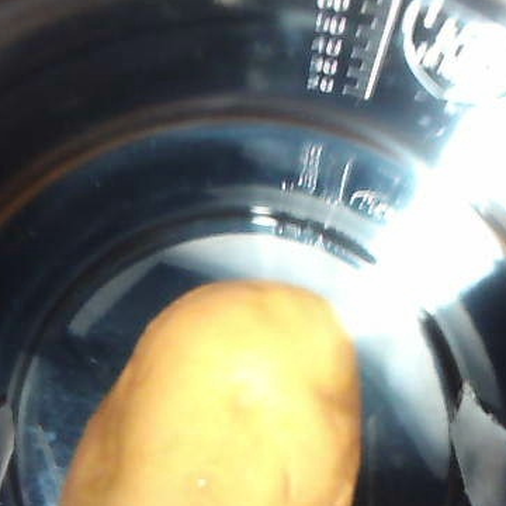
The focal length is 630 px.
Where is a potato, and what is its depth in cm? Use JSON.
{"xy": [215, 463], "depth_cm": 11.9}
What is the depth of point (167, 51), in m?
0.140
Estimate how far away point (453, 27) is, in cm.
12.5
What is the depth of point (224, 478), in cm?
11.8
